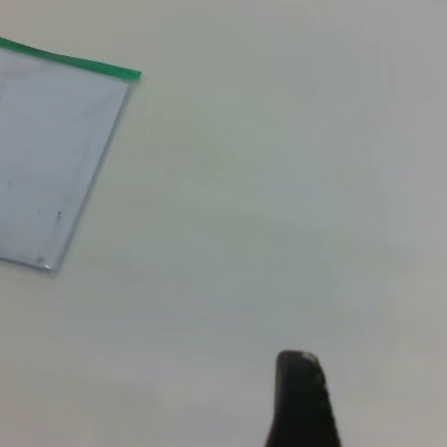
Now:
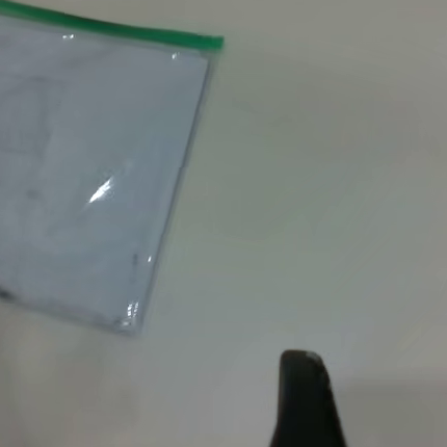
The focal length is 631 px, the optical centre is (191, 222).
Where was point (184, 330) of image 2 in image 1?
[98, 270]
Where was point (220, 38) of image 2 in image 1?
[139, 72]
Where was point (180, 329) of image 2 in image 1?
[94, 269]
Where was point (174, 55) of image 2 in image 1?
[98, 78]
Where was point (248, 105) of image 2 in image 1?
[156, 117]
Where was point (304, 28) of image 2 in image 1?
[198, 74]
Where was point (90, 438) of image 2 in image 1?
[7, 353]
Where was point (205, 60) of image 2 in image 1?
[126, 84]
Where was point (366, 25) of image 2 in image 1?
[242, 78]
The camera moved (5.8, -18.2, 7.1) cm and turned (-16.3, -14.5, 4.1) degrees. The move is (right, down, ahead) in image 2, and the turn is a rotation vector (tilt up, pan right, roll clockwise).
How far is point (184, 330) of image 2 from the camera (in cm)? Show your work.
In image 1: (98, 270)
Lens distortion: small
Without the rotation = (98, 270) rotated by (16.3, 14.5, -4.1) degrees = (256, 89)
Shift in y = 89 - 330 = -241 px
Pixels from centre = 89 - 222 = -133 px
Depth = (focal length · move down - pixels from centre · move ahead) / shift = (631 · (-18.2) - (-133) · 7.1) / (-241) = (-11484.2 - (-944.3)) / (-241) = -10539.9 / (-241) = 43.7 cm
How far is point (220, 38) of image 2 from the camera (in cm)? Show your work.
In image 1: (139, 72)
Lens distortion: small
Without the rotation = (139, 72) rotated by (16.3, 14.5, -4.1) degrees = (285, -142)
Shift in y = -142 - 38 = -180 px
Pixels from centre = -142 - 222 = -364 px
Depth = (focal length · move down - pixels from centre · move ahead) / shift = (631 · (-18.2) - (-364) · 7.1) / (-180) = (-11484.2 - (-2584.4)) / (-180) = -8899.8 / (-180) = 49.4 cm
